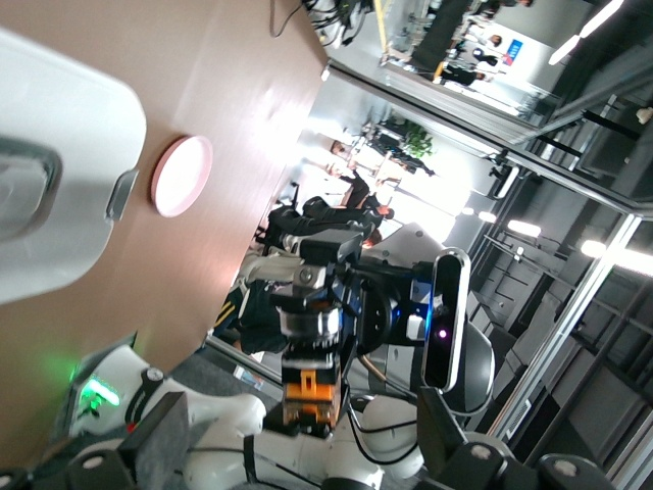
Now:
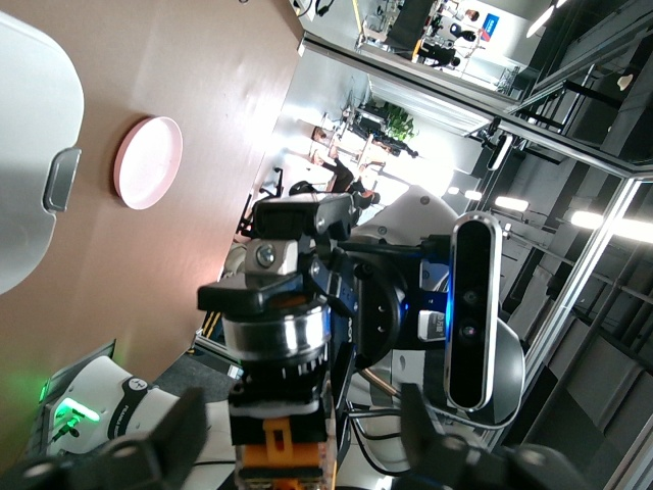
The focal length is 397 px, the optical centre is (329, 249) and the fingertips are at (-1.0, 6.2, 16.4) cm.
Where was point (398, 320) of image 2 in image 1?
[390, 322]
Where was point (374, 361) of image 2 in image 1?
[370, 351]
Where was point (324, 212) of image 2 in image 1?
[344, 248]
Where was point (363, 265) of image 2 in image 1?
[368, 281]
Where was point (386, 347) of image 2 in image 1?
[379, 341]
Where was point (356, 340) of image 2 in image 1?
[359, 333]
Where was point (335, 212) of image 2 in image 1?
[350, 247]
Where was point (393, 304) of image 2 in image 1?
[387, 310]
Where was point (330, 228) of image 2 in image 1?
[346, 257]
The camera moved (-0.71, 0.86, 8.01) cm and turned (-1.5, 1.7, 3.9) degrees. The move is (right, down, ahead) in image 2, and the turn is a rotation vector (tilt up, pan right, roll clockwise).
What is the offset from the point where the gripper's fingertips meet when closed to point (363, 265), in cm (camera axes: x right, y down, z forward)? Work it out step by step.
In image 1: (368, 281)
Lens distortion: small
Corrected for the turn = (368, 281) rotated by (1.5, -1.7, -3.9) degrees = (358, 268)
Parallax in x = 358 - 363 = -5 px, too small to triangulate
Estimated depth ~ 23.9 cm
Right of the camera = (x - centre x) * depth / focal length = (363 - 329) * 23.9 / 397 = 2.0 cm
Down from the camera = (y - centre y) * depth / focal length = (265 - 249) * 23.9 / 397 = 1.0 cm
Offset = (right, down, depth) - fingertips = (2.0, 1.0, 23.9) - (-1.0, 6.2, 16.4) = (3.0, -5.2, 7.5) cm
Between the fingers? no
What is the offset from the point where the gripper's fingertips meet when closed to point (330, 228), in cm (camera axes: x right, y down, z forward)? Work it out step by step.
In image 1: (346, 257)
Lens distortion: small
Corrected for the turn = (346, 257) rotated by (1.5, -1.7, -3.9) degrees = (334, 246)
Parallax in y = 246 - 228 = 18 px
Pixels from centre = 246 - 249 = -3 px
Depth = (focal length * move down - pixels from centre * move ahead) / parallax = (397 * 0.86 - (-3) * 8.01) / 18 = (341.42 - (-24.03)) / 18 = 365.45 / 18 = 20.3 cm
Right of the camera = (x - centre x) * depth / focal length = (330 - 329) * 20.3 / 397 = 0.1 cm
Down from the camera = (y - centre y) * depth / focal length = (228 - 249) * 20.3 / 397 = -1.1 cm
Offset = (right, down, depth) - fingertips = (0.1, -1.1, 20.3) - (-1.0, 6.2, 16.4) = (1.1, -7.3, 3.9) cm
Between the fingers? no
